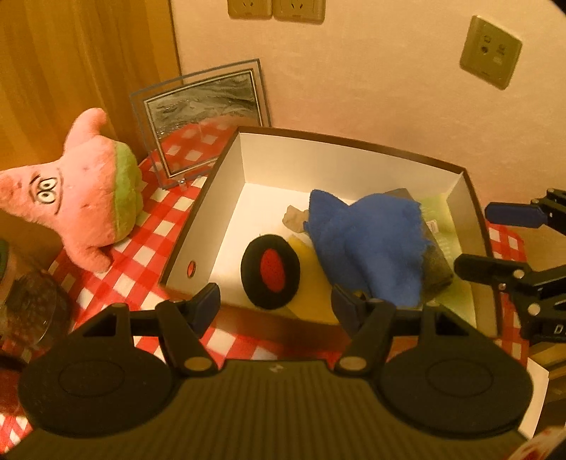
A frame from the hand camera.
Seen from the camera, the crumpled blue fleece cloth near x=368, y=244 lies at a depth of two hundred eighty-three millimetres.
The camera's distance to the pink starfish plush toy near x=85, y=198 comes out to two hundred sixty-eight millimetres.
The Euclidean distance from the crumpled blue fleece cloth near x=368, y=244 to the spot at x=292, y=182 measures one hundred seventy-five millimetres.
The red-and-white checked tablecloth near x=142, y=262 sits three hundred fifty millimetres from the camera.
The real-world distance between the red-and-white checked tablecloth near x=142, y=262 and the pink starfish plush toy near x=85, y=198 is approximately one hundred twenty-eight millimetres.
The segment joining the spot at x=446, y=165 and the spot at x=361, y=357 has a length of three hundred fifty-one millimetres.
